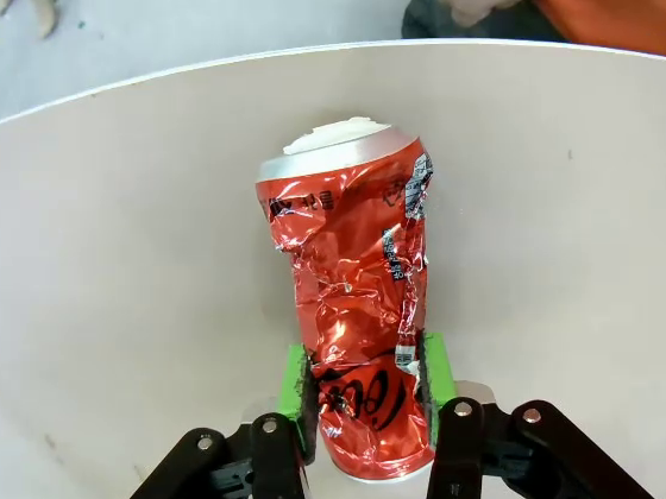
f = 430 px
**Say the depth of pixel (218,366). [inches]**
7.1 in

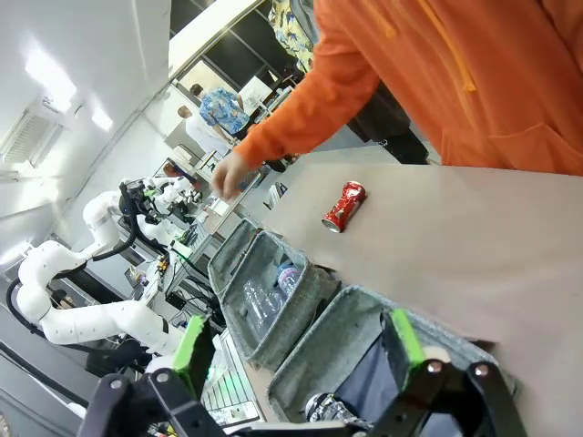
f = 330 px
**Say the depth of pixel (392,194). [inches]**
27.5 in

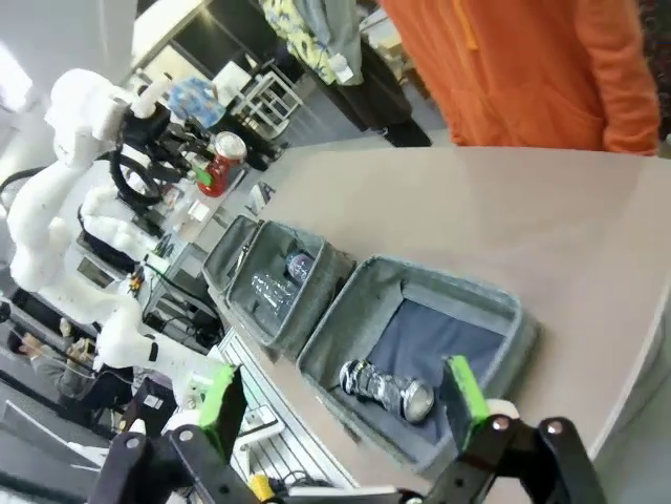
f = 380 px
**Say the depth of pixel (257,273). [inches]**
35.2 in

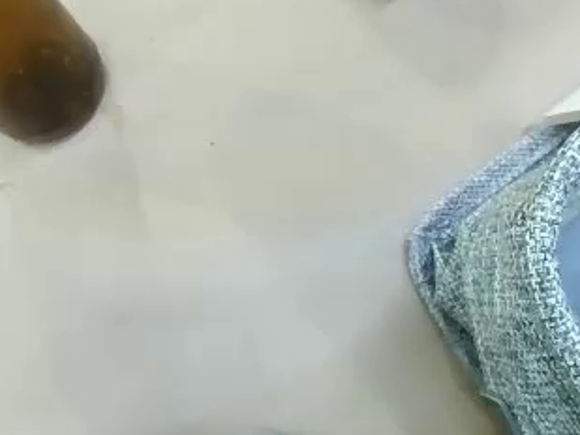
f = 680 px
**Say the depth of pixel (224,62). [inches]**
10.7 in

